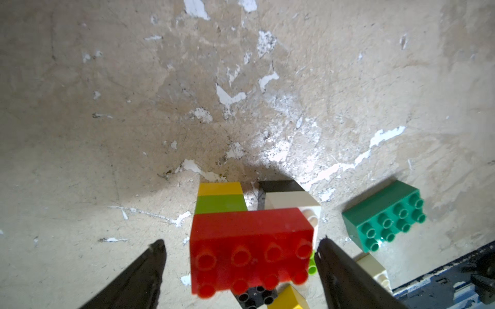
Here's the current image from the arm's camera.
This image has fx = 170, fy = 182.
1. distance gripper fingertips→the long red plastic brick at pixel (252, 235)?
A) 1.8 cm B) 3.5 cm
A
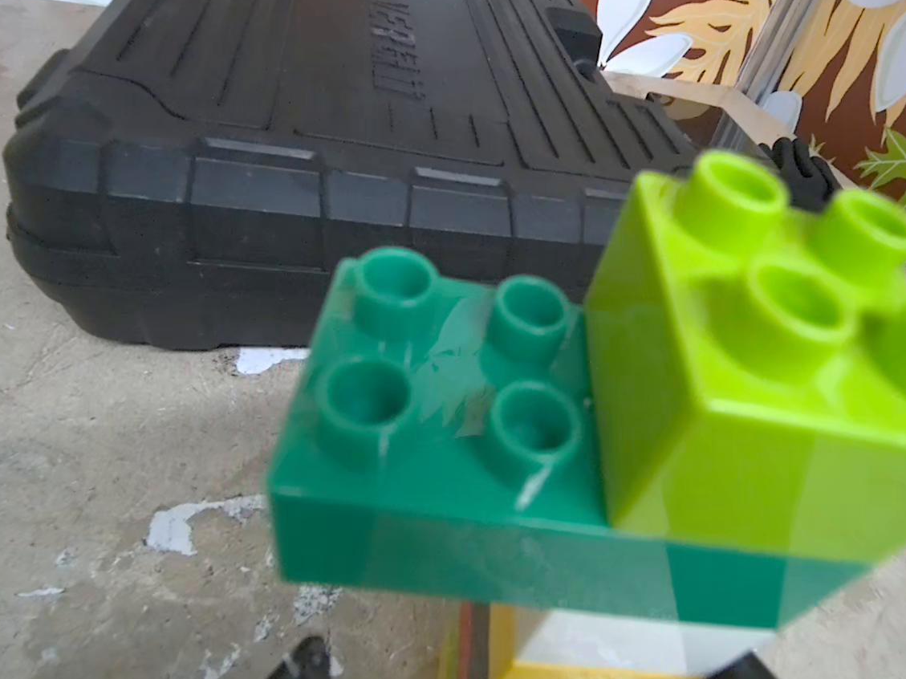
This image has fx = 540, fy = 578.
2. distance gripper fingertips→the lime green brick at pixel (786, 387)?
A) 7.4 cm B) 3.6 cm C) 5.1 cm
A
